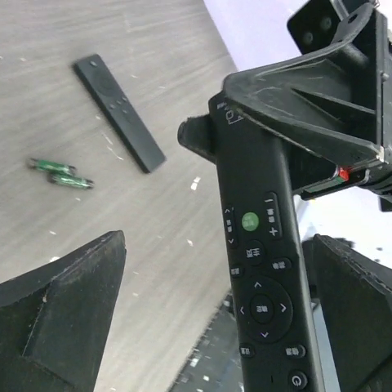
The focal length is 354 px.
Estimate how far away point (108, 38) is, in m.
0.45
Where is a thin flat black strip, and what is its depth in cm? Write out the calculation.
Pixel: (119, 112)
Edge pixels: (83, 58), (157, 168)
Span in pixels = √((157 - 83)² + (168 - 58)²) = 133 px
True span ≈ 15.1 cm
Depth = focal length · true span / span in pixels = 354 · 15.1 / 133 = 40.2 cm
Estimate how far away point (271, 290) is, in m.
0.15
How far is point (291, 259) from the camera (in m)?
0.15
